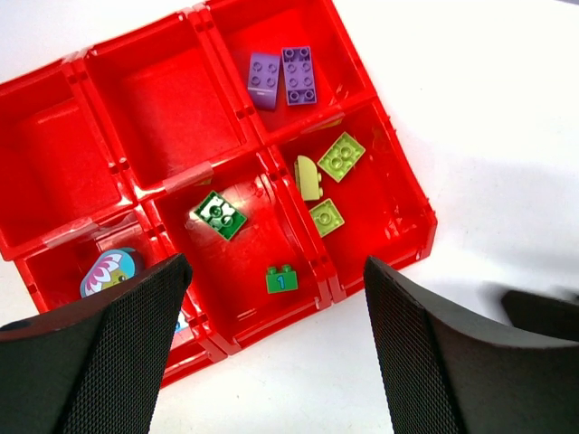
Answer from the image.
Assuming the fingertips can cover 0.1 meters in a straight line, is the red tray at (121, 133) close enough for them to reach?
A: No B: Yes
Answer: A: No
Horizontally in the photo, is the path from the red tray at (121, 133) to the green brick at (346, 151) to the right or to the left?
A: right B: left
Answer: A: right
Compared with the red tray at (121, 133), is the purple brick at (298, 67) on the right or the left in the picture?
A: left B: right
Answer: B: right
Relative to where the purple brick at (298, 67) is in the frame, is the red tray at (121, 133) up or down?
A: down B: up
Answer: A: down
